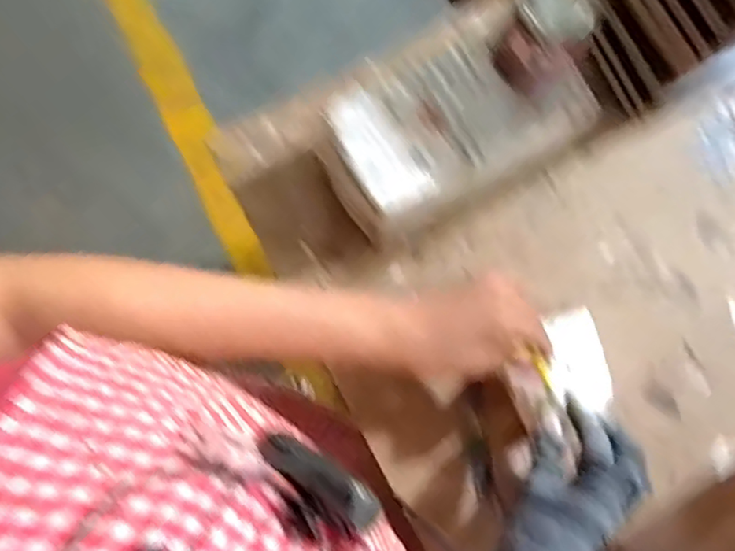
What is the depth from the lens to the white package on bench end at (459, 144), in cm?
54.7
